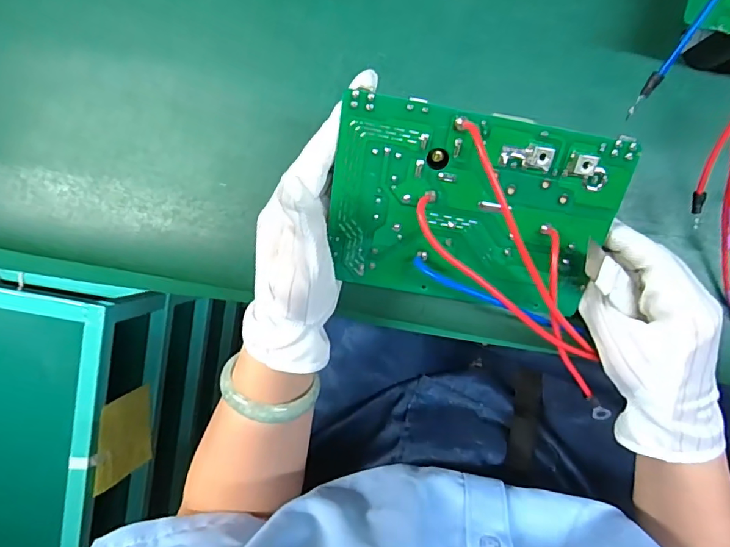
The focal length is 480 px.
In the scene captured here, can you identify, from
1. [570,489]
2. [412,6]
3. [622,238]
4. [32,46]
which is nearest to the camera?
[622,238]

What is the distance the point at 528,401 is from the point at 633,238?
234 millimetres

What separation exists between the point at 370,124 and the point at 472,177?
0.062 meters

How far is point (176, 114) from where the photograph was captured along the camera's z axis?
13.96 inches

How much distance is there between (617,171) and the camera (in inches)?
9.82

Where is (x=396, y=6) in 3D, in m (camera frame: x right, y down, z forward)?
(0.023, -0.183, 0.331)

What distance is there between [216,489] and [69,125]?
0.935 feet

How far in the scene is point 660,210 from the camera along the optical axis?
32.8 cm

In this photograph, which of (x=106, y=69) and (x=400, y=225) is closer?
(x=400, y=225)

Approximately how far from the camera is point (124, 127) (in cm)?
35.8

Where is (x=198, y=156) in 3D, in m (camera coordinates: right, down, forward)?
(-0.116, -0.083, 0.352)

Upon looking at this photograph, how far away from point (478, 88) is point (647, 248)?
0.154 meters

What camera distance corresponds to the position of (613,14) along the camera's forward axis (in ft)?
1.020

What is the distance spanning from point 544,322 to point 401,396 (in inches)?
8.05

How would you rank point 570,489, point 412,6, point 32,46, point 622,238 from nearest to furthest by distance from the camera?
1. point 622,238
2. point 412,6
3. point 32,46
4. point 570,489

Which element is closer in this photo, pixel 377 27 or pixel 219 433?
pixel 377 27

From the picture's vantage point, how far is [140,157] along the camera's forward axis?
14.07 inches

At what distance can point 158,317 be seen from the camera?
61.9cm

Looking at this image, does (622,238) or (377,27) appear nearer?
(622,238)

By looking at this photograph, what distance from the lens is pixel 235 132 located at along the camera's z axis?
0.351m

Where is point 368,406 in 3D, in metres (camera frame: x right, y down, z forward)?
(0.005, 0.126, 0.452)

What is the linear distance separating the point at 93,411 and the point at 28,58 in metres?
0.325

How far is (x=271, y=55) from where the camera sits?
1.131ft
